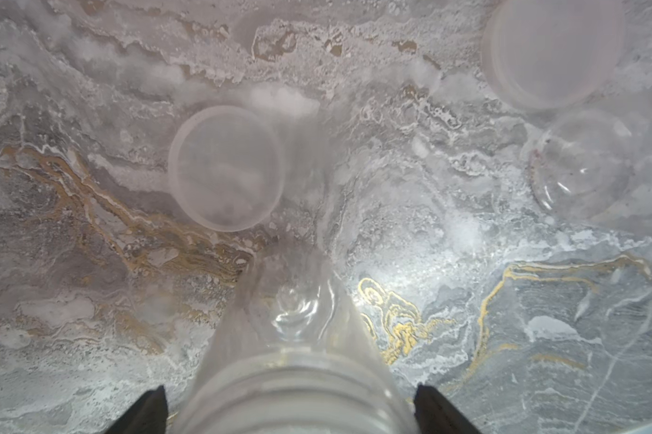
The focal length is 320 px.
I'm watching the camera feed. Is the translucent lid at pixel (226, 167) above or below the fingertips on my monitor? The translucent lid at pixel (226, 167) appears above the fingertips in the picture.
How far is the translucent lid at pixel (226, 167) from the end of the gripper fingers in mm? Looks like 105 millimeters.
